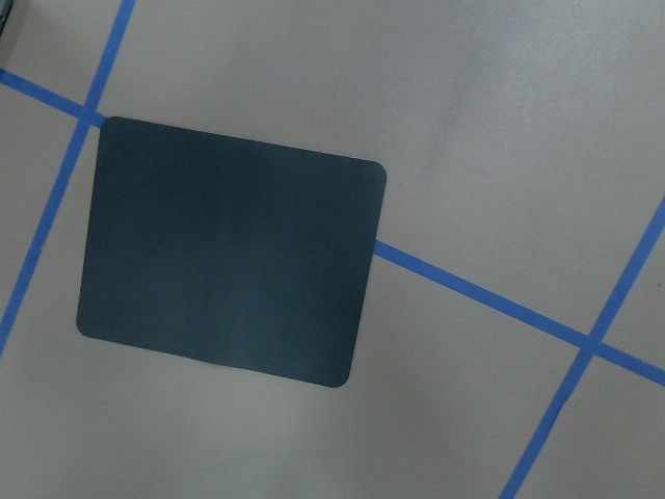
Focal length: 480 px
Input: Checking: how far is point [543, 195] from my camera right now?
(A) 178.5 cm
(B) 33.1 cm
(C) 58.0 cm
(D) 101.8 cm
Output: (B)
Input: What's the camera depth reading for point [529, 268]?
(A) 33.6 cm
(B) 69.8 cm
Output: (A)
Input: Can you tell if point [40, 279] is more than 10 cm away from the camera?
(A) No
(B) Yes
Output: (B)
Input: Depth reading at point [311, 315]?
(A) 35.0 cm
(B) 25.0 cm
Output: (A)
